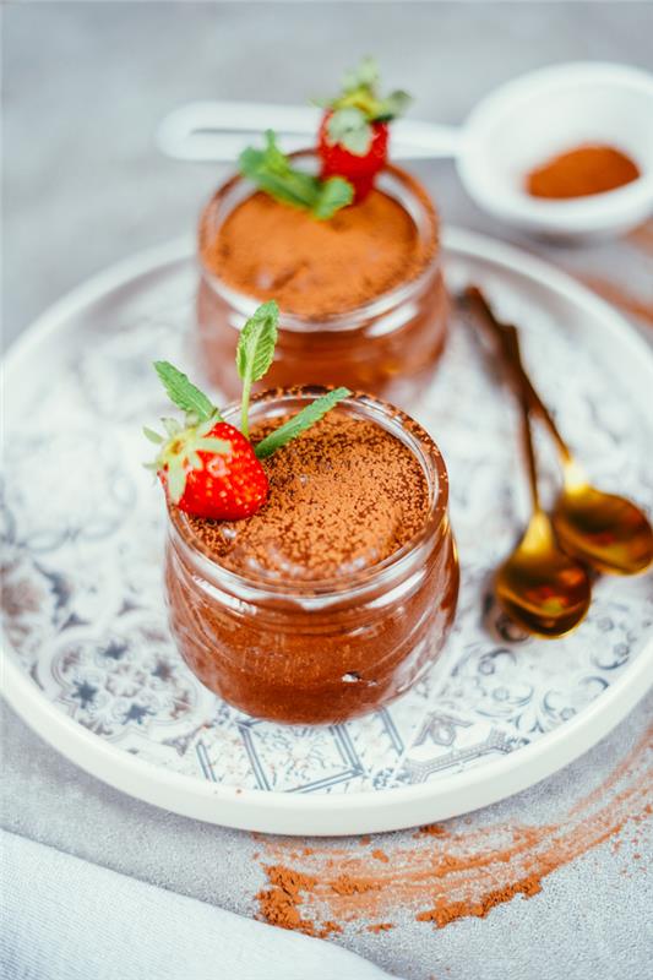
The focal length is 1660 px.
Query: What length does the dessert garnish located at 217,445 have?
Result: 6 cm
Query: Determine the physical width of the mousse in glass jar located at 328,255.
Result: 8 cm
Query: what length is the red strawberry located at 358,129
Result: 4 cm
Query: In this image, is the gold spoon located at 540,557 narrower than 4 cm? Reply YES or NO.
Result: YES
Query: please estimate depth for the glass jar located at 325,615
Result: 43 cm
